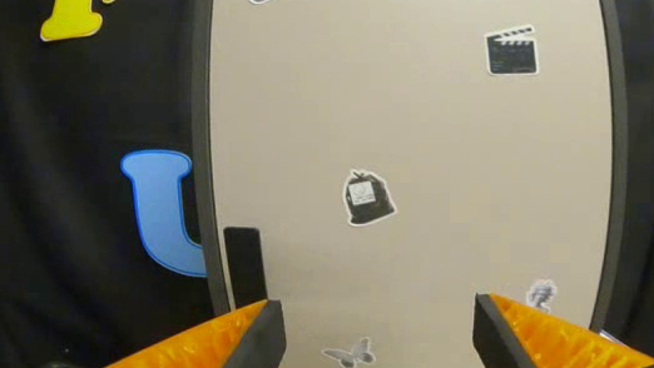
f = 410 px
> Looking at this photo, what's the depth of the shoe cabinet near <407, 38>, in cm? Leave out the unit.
31.1
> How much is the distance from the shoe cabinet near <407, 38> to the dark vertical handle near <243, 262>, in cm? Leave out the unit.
26.2
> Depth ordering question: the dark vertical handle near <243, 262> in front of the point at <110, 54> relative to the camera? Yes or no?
yes
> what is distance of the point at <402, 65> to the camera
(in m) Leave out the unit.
0.315
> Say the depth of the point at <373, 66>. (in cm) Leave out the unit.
31.8
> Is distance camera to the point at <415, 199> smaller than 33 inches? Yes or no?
yes
